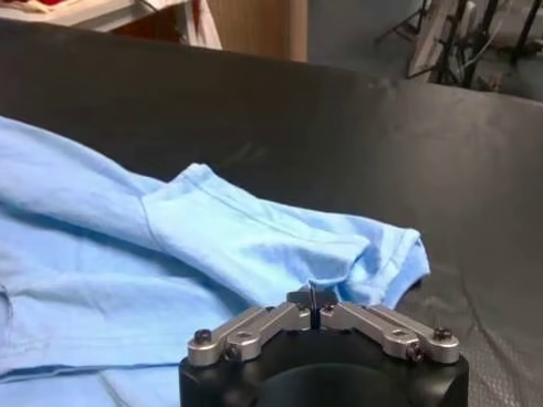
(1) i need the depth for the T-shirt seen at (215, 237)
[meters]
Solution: 0.27
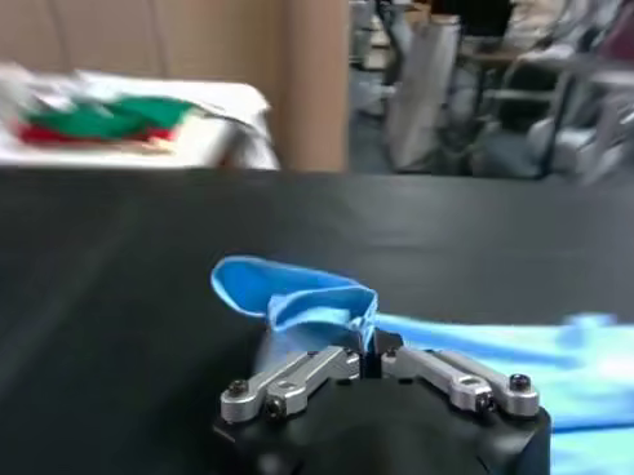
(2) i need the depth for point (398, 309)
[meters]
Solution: 0.36
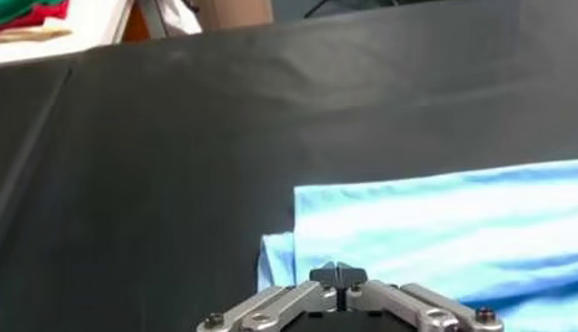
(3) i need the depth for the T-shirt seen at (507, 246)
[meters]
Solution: 0.24
